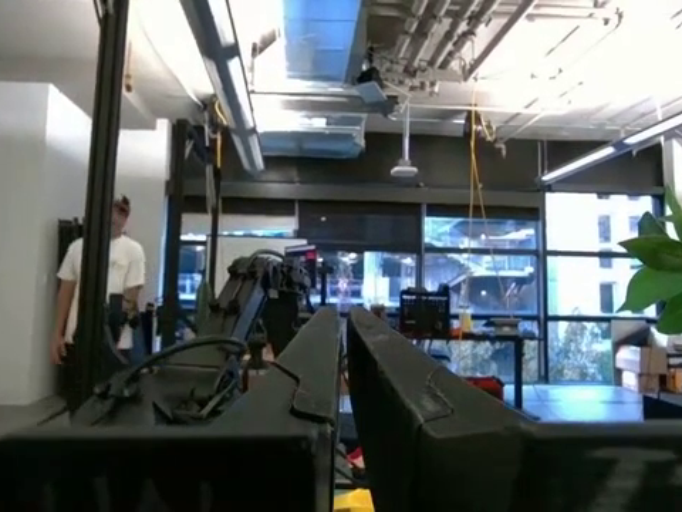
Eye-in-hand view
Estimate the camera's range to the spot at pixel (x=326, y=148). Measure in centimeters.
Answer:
About 497.9 cm.
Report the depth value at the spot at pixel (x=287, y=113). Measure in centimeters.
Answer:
About 446.5 cm.
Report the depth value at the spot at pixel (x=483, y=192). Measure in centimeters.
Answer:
About 514.6 cm.
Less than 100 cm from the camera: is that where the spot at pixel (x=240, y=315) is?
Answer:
Yep.
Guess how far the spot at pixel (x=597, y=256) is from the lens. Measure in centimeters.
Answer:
About 516.8 cm.
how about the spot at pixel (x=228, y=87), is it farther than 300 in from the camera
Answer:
Nope.
